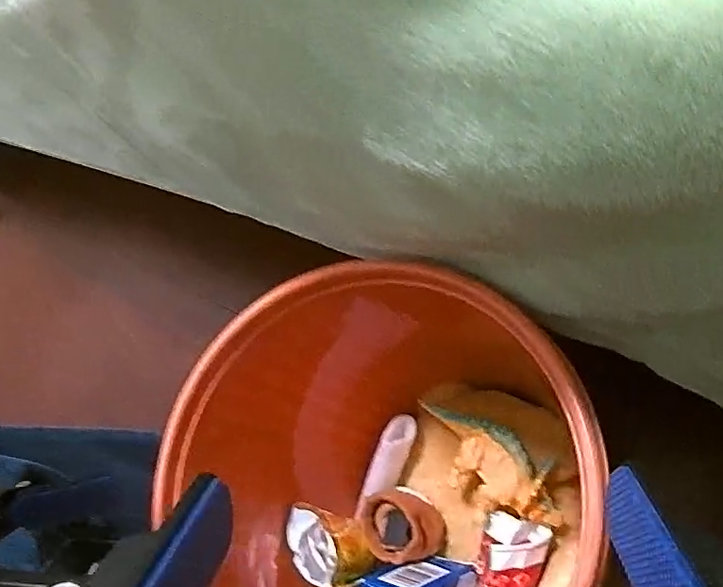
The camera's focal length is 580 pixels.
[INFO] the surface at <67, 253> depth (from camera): 979 millimetres.
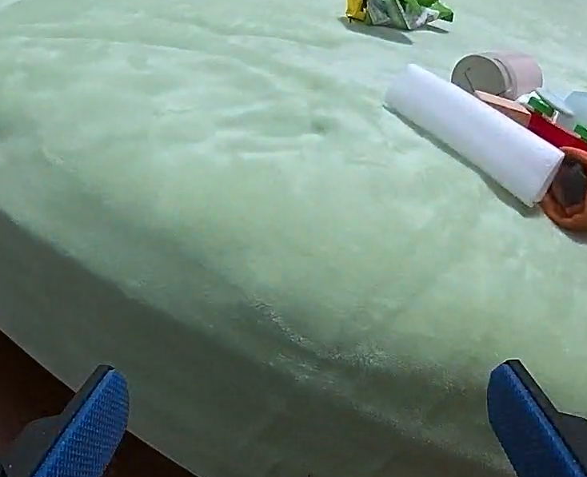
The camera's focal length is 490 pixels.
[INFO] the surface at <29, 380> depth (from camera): 658 millimetres.
